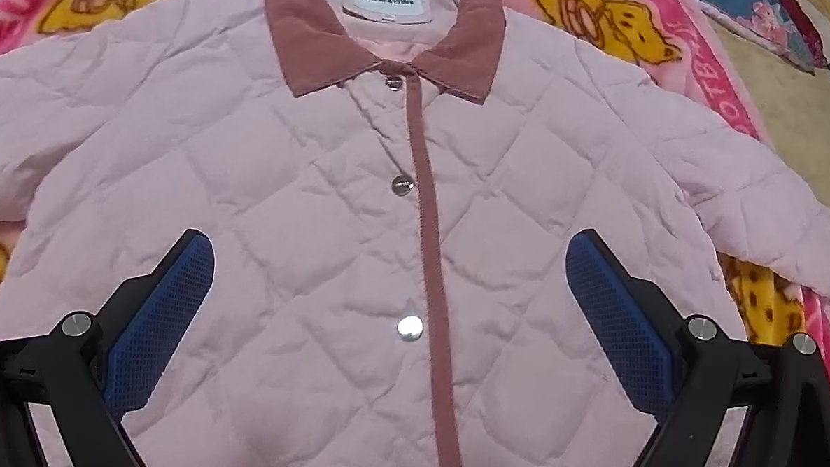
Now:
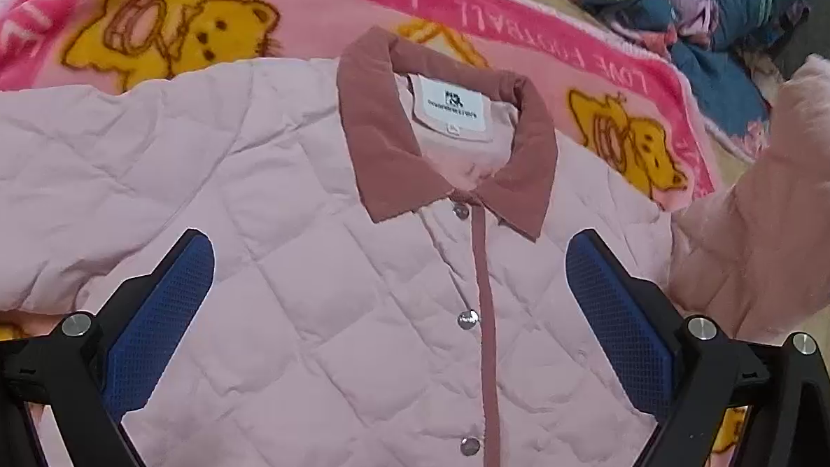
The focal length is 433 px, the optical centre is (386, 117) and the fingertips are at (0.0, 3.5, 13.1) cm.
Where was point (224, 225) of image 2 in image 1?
[155, 116]
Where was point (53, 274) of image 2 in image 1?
[10, 172]
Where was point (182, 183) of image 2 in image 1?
[122, 88]
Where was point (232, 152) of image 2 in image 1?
[166, 57]
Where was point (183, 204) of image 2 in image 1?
[121, 103]
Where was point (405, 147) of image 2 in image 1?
[328, 29]
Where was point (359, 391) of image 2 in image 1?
[276, 260]
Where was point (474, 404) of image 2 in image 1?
[411, 276]
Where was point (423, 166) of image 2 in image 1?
[348, 43]
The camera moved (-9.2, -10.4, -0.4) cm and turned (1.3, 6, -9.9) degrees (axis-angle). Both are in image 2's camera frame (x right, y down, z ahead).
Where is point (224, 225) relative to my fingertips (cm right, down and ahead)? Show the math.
Match in image 1: (155, 116)
Lens distortion: too large to triangulate
Estimated depth ≈ 28.1 cm
Right of the camera ≈ -11.4 cm
Down from the camera ≈ 7.6 cm
Offset = (right, down, depth) - fingertips = (-11.4, 7.6, 28.1) - (0.0, 3.5, 13.1) = (-11.4, 4.1, 15.0) cm
If I closed now, would that point be between the fingertips? no
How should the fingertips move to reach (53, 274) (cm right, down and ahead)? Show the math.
Match in image 1: (10, 172)
Lens distortion: too large to triangulate
Estimated depth ≈ 20.0 cm
Right of the camera ≈ -21.2 cm
Down from the camera ≈ 10.0 cm
Offset = (right, down, depth) - fingertips = (-21.2, 10.0, 20.0) - (0.0, 3.5, 13.1) = (-21.2, 6.5, 6.9) cm
If I closed now, would that point be between the fingertips? no
